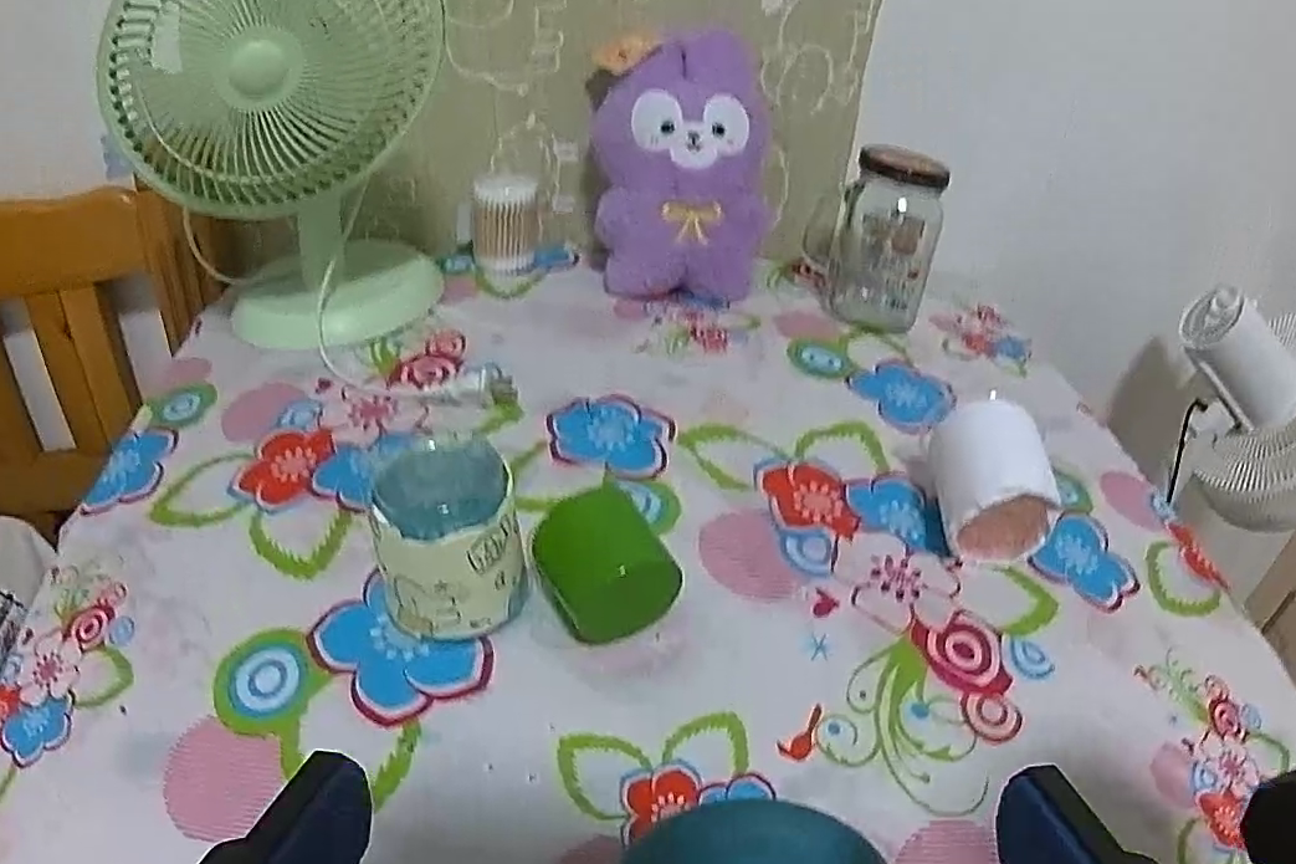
Q1. If the green desk fan were dragged vertically to the bottom of the photo, would the bottom-left quarter contain it?
A1. yes

Q2. Sweeping a ruler's edge bottom-to-top across the picture, which object does it meet first, the green cup or the purple plush toy?
A2. the green cup

Q3. Which of the purple plush toy or the green cup would a ball rolled straight from the camera at constant speed take longer to hit, if aimed at each in turn?
A3. the purple plush toy

Q4. Which would hide a smaller part of the camera image when carried close to the lens, the purple plush toy or the green cup?
A4. the green cup

Q5. In a smallest-to-largest lineup, would putting the purple plush toy before the green cup be a mistake?
A5. yes

Q6. Would 'it's to the left of the green desk fan' be a correct hint for locating the green cup in this photo?
A6. no

